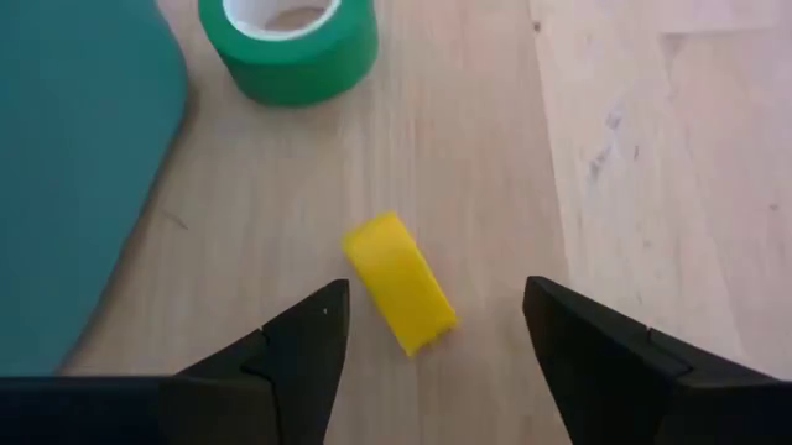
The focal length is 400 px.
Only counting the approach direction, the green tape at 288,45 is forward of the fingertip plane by 50 millimeters.
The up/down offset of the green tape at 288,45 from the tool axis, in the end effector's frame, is 65 millimeters up.
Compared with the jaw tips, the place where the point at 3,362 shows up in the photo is lower.
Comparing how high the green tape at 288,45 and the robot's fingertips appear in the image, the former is higher.
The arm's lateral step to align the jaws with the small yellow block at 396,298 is 11 millimeters to the left.
